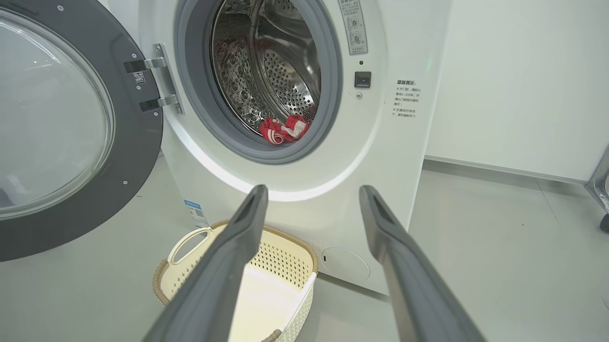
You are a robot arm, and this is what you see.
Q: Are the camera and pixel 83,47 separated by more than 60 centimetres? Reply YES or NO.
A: NO
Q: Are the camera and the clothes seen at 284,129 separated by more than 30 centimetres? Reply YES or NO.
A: YES
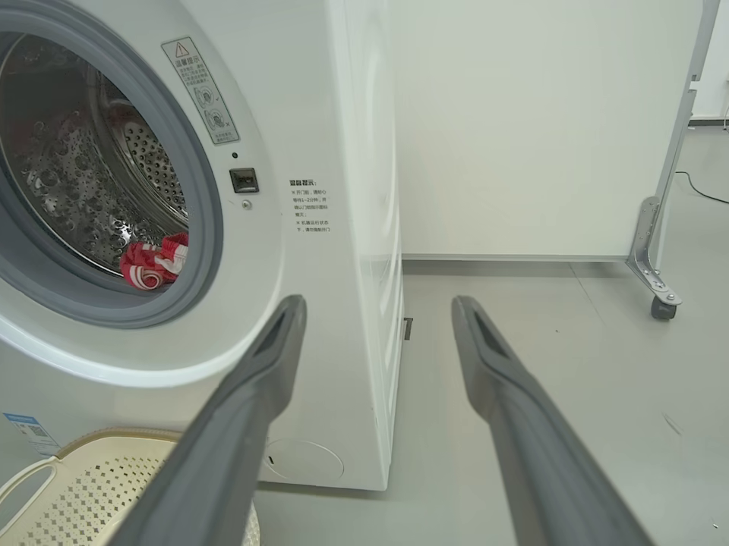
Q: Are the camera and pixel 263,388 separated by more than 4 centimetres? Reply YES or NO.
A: YES
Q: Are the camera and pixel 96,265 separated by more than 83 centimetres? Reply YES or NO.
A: NO
